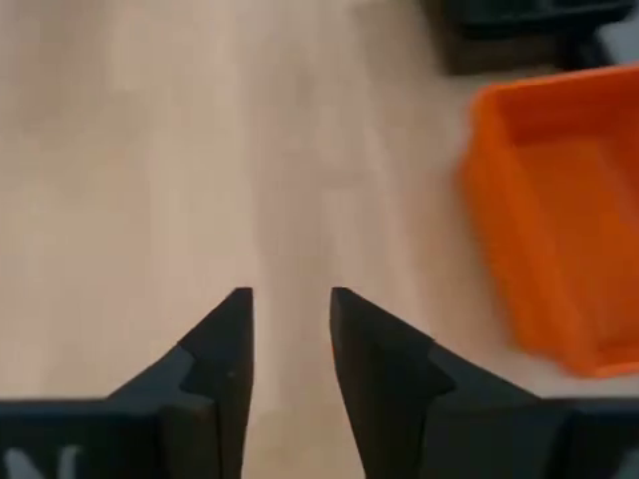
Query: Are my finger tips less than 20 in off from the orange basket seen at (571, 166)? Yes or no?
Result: Yes
